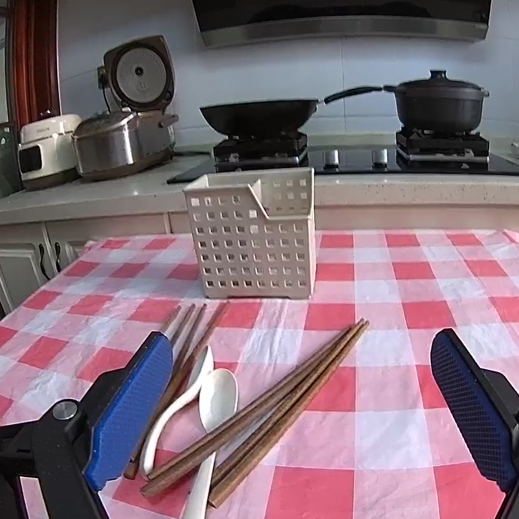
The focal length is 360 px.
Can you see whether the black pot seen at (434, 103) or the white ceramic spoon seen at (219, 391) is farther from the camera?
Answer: the black pot
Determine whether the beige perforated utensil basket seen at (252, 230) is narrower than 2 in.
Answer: no
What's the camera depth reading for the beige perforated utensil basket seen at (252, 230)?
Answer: 16.5 in
